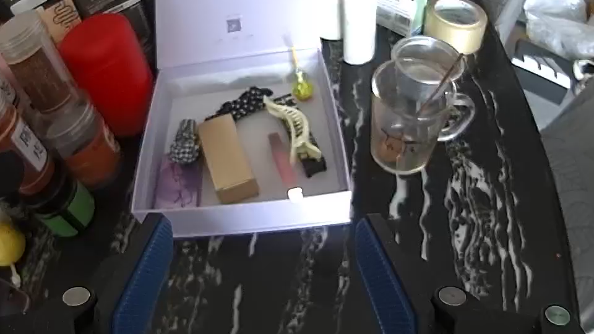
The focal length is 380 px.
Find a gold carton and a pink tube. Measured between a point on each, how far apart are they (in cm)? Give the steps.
Gold carton: at (231, 159), depth ≈ 41.4 cm
Pink tube: at (280, 158), depth ≈ 40.6 cm
Gap across the image ≈ 5.4 cm
Depth gap = 41.4 - 40.6 = 0.8 cm
Straight-line distance = √(gap across the image² + depth gap²) = √(5.4² + 0.8²) = 5.5 cm
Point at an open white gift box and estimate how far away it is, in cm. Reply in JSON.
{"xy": [335, 130], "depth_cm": 42.3}
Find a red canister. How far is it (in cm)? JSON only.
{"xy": [109, 75], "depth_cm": 43.3}
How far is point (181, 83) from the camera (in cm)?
52.8
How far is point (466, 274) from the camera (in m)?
0.32
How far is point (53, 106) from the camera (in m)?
0.38
